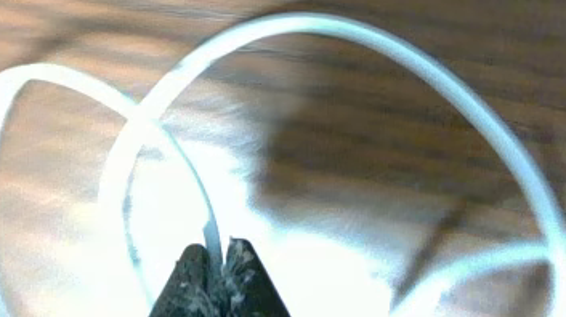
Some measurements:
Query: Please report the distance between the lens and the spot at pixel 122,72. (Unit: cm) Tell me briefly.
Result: Maybe 11.1 centimetres.
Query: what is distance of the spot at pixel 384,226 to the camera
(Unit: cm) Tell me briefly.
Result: 11.0 centimetres from the camera.
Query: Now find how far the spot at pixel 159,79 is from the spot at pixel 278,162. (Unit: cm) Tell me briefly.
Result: Best guess: 3.1 centimetres.
